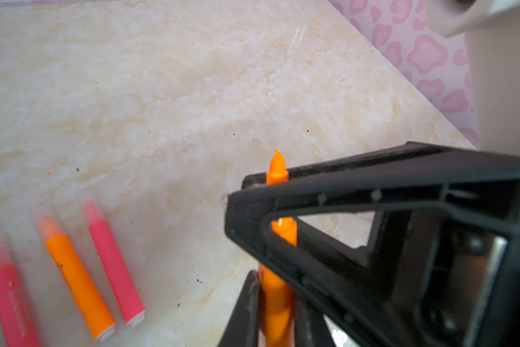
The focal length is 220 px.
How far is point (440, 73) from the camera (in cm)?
55.8
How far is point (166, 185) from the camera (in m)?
0.270
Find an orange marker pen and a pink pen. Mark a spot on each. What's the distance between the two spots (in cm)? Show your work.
Orange marker pen: pixel (91, 305), depth ≈ 19.2 cm
Pink pen: pixel (118, 274), depth ≈ 20.9 cm
Difference in the image plane ≈ 2.0 cm
Depth difference = 20.9 − 19.2 = 1.7 cm
Total distance = √(difference in the image plane² + depth difference²) = √(2.0² + 1.7²) = 2.6 cm
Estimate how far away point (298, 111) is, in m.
0.395
